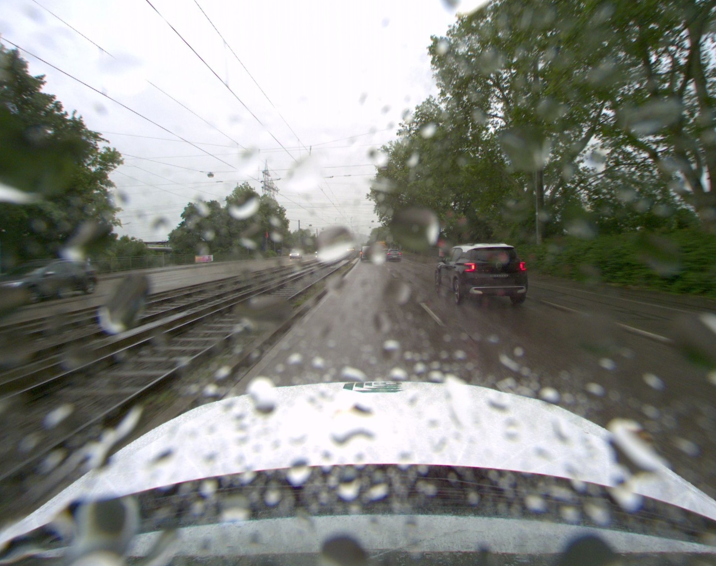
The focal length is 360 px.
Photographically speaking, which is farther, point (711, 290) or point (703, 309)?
point (711, 290)

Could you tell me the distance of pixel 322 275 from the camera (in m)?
22.6

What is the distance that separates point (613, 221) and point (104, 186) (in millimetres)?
38989

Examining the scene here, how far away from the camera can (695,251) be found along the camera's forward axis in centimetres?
902

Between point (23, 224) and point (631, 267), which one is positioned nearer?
point (631, 267)

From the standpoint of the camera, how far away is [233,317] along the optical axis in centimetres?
986

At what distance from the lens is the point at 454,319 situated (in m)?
7.52

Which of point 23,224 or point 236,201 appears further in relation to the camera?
point 236,201

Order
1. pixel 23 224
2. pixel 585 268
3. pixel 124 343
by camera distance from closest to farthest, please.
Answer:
1. pixel 124 343
2. pixel 585 268
3. pixel 23 224

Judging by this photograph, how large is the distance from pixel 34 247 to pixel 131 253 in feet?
36.6

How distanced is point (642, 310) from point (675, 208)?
36.2ft

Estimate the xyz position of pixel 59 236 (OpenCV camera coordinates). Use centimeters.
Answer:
(-2166, -342, 2652)

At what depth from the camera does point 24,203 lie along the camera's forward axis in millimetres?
20743

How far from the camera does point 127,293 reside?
50.8 feet

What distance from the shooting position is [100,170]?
1281 inches

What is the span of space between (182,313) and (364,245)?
31.0 metres

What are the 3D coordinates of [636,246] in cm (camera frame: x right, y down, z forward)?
(903, -116, 1132)

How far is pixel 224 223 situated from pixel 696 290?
64.8 m

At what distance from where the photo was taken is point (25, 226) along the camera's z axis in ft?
82.3

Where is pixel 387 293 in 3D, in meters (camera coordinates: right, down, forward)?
(0.99, 0.30, 11.90)

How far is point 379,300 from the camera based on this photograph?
1045 centimetres

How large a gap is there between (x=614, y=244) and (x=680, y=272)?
3302 mm

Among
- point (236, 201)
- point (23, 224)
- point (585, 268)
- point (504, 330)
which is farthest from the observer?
point (236, 201)
